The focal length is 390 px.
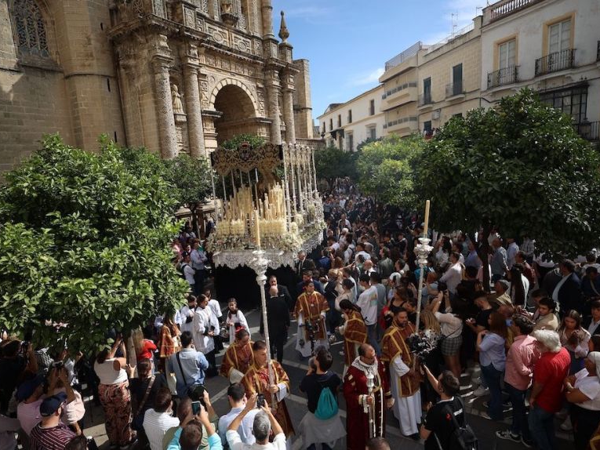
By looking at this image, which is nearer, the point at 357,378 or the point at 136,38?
the point at 357,378

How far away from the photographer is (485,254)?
7.47 metres

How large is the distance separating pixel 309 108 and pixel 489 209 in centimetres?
2790

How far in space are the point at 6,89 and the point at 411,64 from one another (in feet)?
79.2

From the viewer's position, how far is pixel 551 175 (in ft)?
19.2

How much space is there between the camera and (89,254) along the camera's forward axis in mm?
3758

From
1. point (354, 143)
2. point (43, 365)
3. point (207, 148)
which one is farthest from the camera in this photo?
point (354, 143)

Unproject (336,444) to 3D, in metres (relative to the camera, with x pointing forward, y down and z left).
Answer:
(4.85, 2.71, -0.44)

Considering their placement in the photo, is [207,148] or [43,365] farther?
[207,148]

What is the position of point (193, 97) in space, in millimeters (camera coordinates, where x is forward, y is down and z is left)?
(18110, -5918, 4965)

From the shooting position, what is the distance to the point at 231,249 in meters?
10.1

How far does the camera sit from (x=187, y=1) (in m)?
17.4

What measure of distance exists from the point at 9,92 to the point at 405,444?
58.3 ft

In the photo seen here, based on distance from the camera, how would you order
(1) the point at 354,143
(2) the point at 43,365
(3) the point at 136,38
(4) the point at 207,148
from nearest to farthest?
(2) the point at 43,365 < (3) the point at 136,38 < (4) the point at 207,148 < (1) the point at 354,143

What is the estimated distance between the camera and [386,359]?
477 centimetres

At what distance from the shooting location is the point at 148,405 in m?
4.46

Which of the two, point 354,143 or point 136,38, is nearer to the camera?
point 136,38

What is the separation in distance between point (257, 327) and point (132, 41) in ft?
46.7

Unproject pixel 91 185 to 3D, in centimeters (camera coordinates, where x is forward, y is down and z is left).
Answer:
(417, -43, 225)

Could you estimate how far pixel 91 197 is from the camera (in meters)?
4.09

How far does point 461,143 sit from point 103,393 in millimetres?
6494

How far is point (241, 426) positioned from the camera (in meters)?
3.76

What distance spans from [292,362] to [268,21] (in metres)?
21.8
